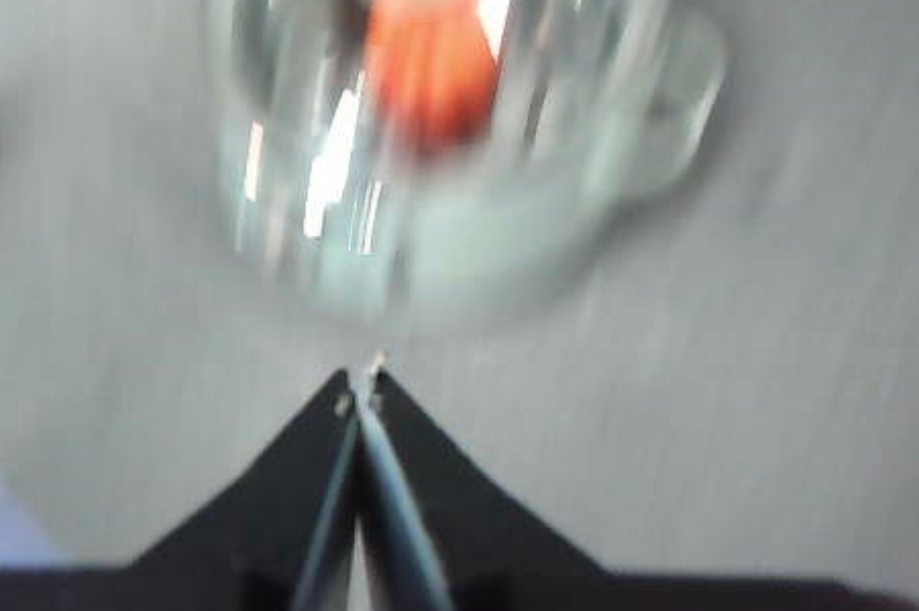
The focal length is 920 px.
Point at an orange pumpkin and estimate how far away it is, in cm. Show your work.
Location: (430, 58)
Edge pixels: (369, 73), (493, 48)
Apparent span = √((493 - 369)² + (73 - 48)²) = 126 px
Physical span ≈ 7.1 cm
Depth = focal length · physical span / apparent span = 920 · 7.1 / 126 = 51.8 cm
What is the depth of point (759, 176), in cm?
56.3
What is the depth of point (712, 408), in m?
0.49
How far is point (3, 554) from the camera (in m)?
0.48
